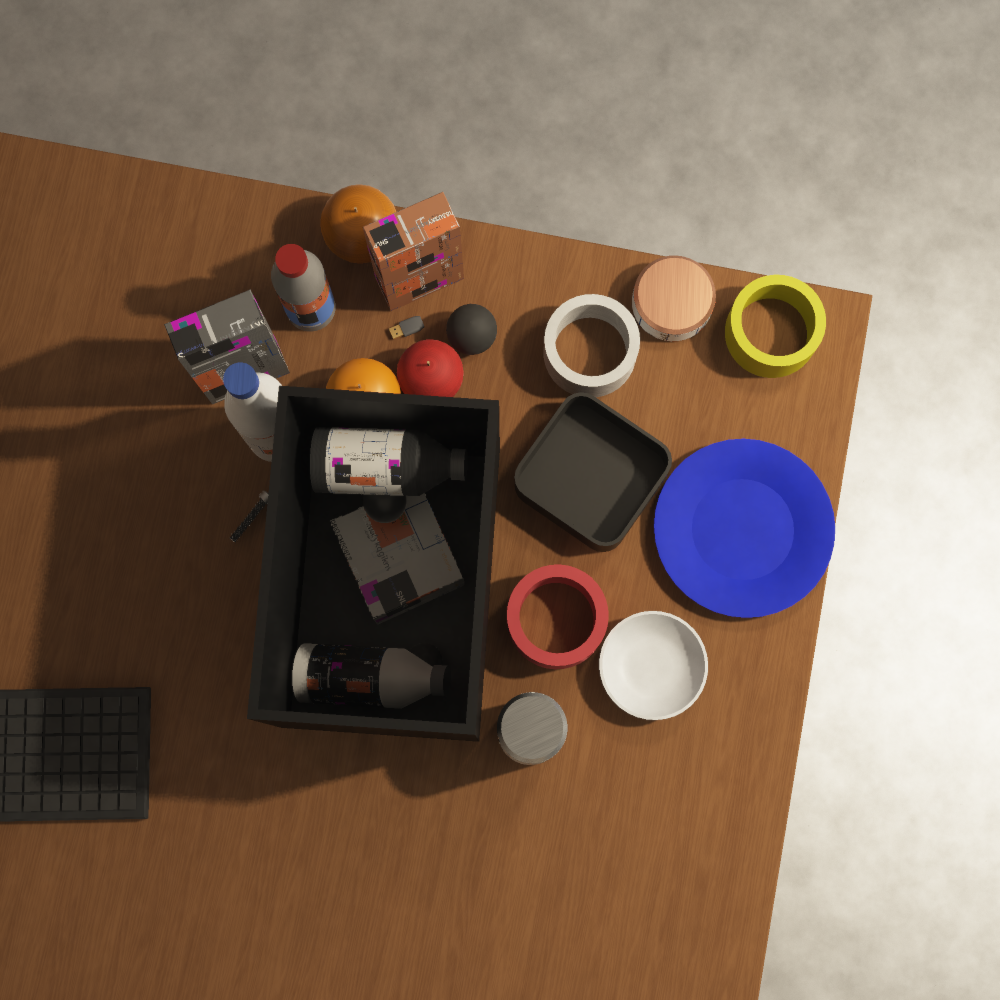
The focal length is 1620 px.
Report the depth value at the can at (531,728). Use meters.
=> 1.51
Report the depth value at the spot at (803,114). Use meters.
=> 2.50
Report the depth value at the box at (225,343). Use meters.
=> 1.52
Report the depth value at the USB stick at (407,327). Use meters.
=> 1.69
